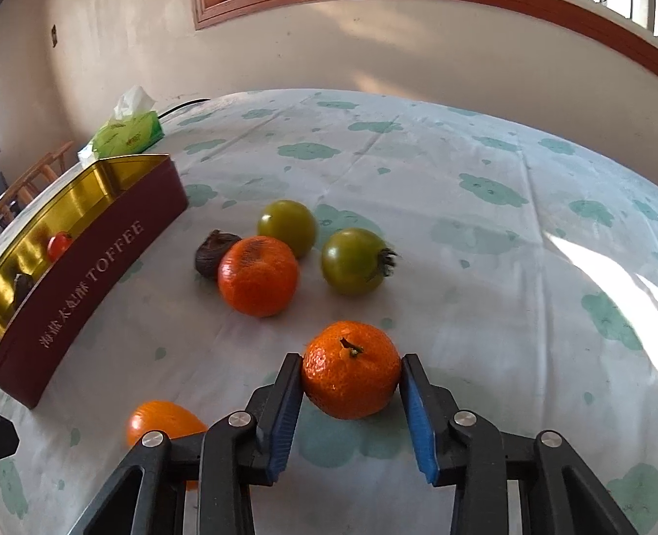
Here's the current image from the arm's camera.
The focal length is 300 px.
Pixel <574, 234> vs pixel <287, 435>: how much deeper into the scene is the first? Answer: About 10.7 centimeters.
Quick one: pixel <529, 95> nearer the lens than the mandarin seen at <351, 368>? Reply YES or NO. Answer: NO.
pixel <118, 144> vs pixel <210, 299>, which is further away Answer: Pixel <118, 144>.
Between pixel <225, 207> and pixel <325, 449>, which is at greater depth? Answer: Pixel <225, 207>.
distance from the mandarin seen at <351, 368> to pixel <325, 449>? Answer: About 4.5 centimeters.
